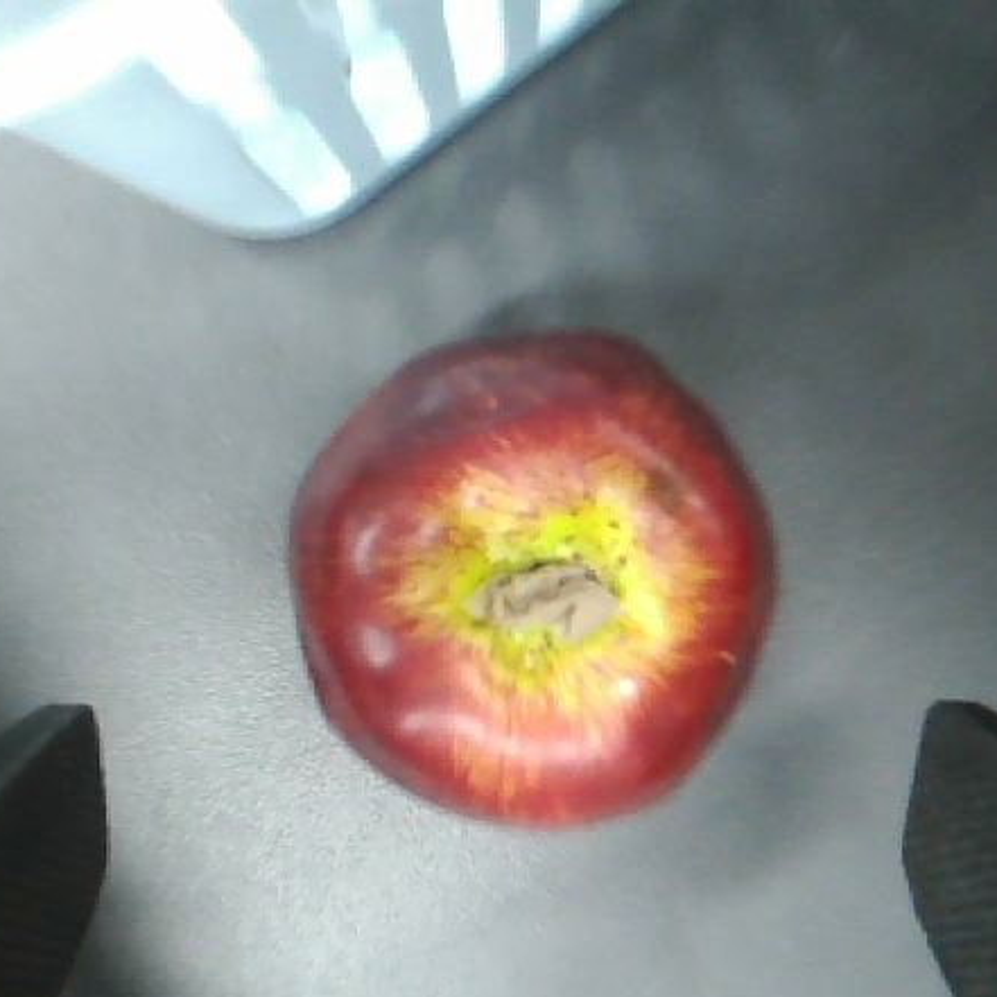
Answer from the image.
- my fingertips and the dark apple at <534, 541>: how far apart (meters)? Reply in plain English.
- The gap is 0.028 metres.
